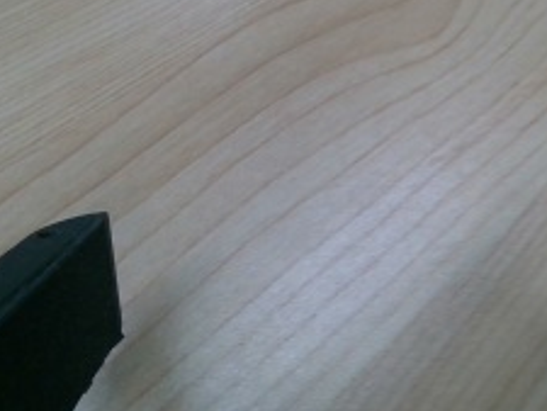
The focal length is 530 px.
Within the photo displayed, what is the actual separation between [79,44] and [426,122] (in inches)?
3.66

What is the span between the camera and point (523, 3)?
0.465ft

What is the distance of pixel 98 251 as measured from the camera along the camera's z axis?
8.4 cm

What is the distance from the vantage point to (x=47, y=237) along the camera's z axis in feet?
0.265

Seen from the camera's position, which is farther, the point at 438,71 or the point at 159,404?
the point at 438,71

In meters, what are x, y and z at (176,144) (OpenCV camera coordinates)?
(-0.023, -0.014, 0.127)

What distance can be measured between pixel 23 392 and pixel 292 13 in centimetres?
11.4

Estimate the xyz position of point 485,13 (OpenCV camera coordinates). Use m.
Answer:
(0.058, -0.053, 0.141)

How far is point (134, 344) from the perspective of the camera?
0.348ft

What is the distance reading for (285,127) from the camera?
0.127 metres

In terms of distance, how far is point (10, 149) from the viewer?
0.421 feet

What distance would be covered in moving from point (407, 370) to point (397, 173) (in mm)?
44

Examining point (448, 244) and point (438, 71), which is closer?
point (448, 244)

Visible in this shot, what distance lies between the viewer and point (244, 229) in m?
0.116

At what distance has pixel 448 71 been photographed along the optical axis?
0.436 feet

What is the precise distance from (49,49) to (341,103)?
0.257ft

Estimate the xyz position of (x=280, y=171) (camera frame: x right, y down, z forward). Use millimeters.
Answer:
(2, -8, 122)

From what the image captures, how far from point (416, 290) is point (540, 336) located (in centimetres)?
2.6

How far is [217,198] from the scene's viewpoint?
0.120 metres

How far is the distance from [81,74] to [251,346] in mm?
83
